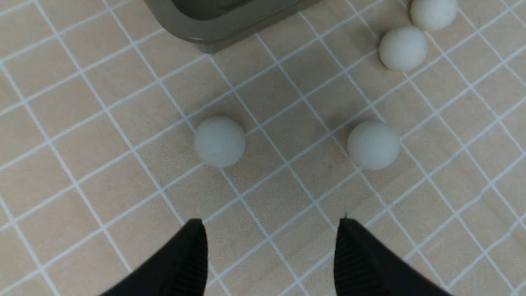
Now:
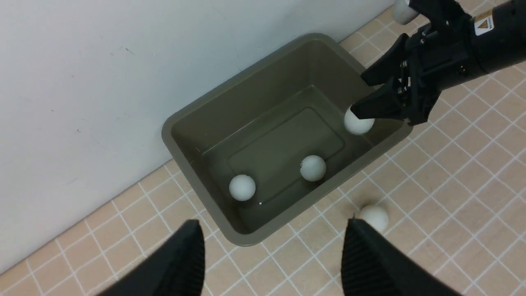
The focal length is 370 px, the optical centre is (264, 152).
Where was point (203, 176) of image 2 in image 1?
out of view
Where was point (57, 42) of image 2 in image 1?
out of view
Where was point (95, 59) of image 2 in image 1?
out of view
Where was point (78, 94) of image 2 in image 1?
out of view
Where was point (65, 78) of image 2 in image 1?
out of view
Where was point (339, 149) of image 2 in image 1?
out of view
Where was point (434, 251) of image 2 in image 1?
[477, 108]
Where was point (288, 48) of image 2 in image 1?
out of view
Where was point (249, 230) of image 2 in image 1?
[200, 45]
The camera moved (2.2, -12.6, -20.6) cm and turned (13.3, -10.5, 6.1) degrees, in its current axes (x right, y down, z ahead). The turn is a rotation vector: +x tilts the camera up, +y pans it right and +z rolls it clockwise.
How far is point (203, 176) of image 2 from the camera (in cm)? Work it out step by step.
In image 1: out of view, so can't triangulate
Depth by eye ≈ 53.8 cm
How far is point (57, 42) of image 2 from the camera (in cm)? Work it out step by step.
In image 1: out of view, so can't triangulate
Depth by eye ≈ 35.8 cm
